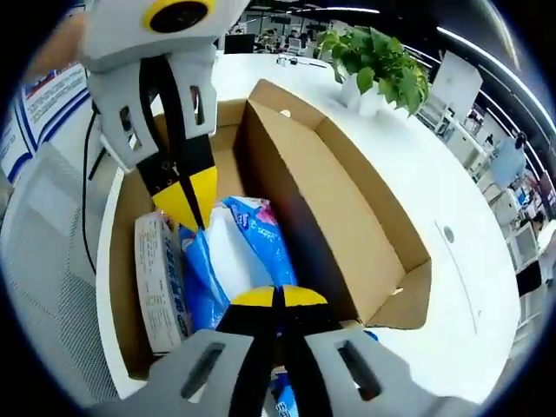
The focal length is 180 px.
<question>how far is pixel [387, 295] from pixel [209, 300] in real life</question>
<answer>0.139m</answer>
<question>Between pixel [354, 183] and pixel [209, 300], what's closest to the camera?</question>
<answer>pixel [209, 300]</answer>
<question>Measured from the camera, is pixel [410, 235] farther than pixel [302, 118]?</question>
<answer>no</answer>
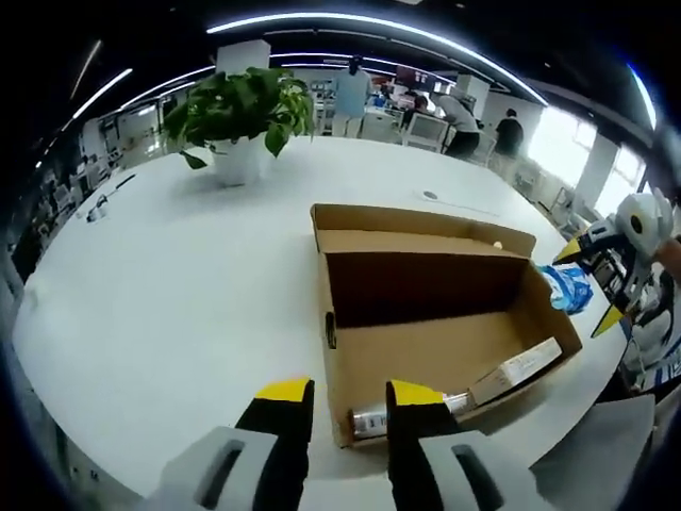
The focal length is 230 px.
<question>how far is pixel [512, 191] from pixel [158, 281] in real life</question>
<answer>1.292m</answer>
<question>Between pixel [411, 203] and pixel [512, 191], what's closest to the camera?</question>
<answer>pixel [411, 203]</answer>
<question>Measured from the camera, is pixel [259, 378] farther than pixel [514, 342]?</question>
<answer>no</answer>
